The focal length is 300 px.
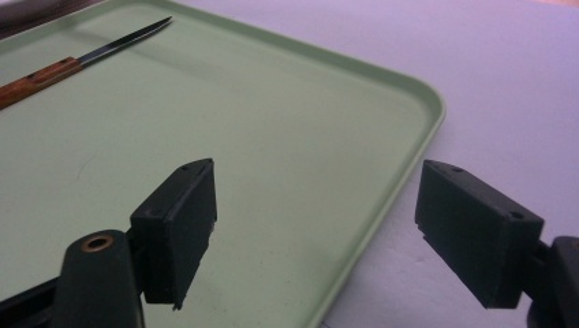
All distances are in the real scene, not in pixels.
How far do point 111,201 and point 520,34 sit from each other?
0.36m

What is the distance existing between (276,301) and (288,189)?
6.2 cm

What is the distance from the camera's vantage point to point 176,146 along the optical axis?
20.0 cm

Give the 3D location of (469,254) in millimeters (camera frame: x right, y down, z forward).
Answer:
(49, 25, 80)

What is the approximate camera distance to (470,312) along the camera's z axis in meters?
0.13

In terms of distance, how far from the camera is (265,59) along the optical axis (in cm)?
26.0

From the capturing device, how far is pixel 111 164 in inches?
7.52

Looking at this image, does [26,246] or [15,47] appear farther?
[15,47]

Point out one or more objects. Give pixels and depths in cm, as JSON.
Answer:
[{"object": "tray", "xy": [273, 157], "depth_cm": 19.0}]

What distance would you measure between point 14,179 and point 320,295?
20.1 cm

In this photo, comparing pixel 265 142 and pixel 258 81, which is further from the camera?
pixel 258 81

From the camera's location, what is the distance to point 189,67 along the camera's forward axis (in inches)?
10.16

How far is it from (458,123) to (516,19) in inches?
7.10

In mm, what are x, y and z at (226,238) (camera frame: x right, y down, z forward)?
(-33, 40, 157)

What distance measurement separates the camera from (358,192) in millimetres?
172

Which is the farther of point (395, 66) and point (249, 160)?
point (395, 66)

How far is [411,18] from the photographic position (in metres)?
0.30

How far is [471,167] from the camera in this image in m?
0.18
